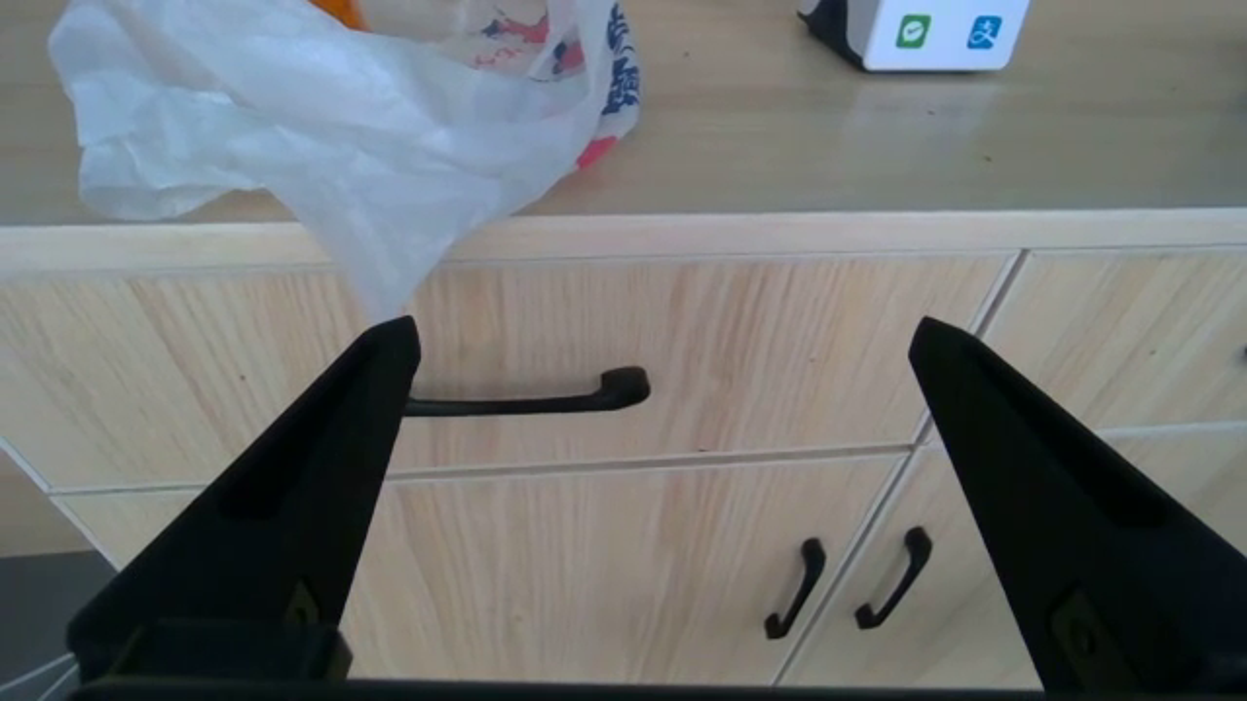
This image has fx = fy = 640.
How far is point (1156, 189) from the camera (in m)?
0.271
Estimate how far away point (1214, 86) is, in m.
0.388
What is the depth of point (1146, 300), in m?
0.285
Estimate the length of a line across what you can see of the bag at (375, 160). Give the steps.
Physical size ~ 15.1 cm
Edge pixels: (82, 160), (591, 160)
Size in pixels = 591 - 82 = 509 px
